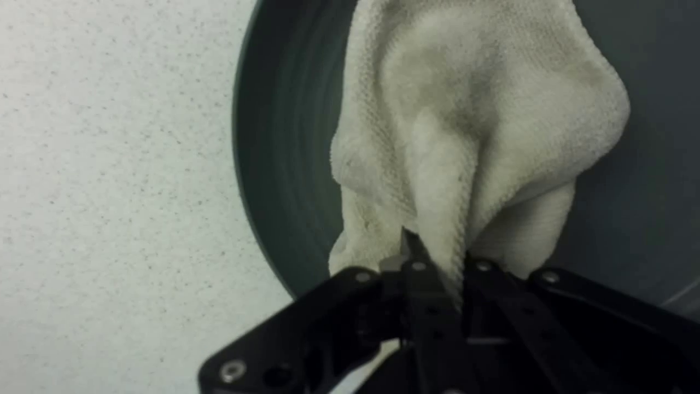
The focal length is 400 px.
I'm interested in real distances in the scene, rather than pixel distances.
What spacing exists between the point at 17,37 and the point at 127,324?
193 millimetres

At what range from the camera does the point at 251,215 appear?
0.692 ft

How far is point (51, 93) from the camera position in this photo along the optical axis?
0.769ft

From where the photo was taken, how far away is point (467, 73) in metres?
0.16

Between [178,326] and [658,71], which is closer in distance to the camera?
[658,71]

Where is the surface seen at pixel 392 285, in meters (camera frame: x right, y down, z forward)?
(0.013, 0.027, 0.125)

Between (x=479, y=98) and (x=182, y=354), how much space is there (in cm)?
26.1

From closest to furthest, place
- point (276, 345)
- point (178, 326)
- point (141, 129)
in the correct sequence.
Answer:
point (276, 345)
point (141, 129)
point (178, 326)

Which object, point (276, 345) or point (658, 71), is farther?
point (658, 71)

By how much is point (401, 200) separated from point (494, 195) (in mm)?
34

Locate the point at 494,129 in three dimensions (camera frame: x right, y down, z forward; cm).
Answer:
(5.5, -2.7, 15.6)

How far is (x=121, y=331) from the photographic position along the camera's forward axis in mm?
289

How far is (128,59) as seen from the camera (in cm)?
21.8

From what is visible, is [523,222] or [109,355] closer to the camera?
[523,222]

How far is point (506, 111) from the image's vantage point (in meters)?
0.16

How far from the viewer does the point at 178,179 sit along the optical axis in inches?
9.33

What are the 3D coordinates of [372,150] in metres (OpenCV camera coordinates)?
(0.008, -0.019, 0.158)

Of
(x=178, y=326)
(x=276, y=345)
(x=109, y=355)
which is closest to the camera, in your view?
(x=276, y=345)

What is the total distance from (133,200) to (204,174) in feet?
0.18

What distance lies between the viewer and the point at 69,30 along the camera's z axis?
0.22m

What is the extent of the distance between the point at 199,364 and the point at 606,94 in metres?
0.29

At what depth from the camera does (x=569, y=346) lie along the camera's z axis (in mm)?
85

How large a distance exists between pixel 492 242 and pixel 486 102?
2.23 inches
